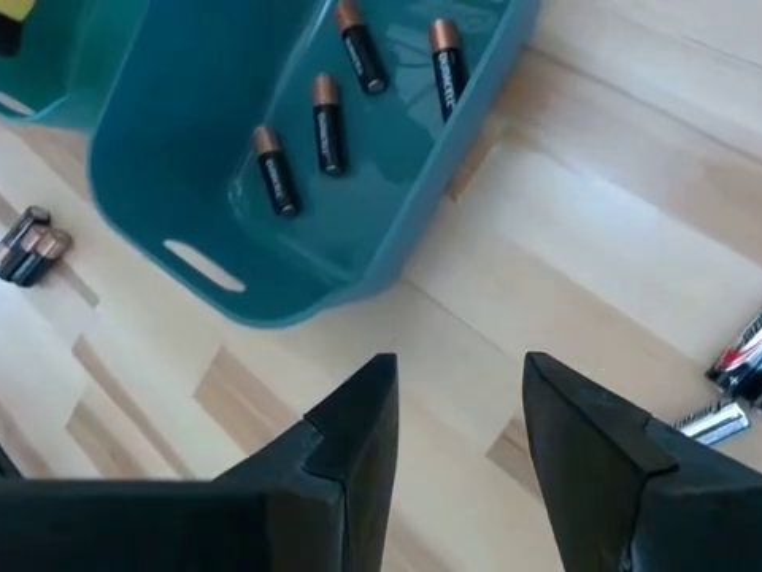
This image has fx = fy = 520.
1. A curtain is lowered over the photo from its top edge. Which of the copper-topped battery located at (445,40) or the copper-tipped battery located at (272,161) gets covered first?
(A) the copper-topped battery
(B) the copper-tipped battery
A
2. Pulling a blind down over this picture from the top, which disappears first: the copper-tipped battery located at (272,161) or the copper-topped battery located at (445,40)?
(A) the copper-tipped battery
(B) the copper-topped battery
B
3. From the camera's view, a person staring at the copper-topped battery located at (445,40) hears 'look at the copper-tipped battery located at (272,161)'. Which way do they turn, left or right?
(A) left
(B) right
A
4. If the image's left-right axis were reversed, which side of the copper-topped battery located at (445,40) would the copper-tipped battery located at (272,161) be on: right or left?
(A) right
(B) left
A
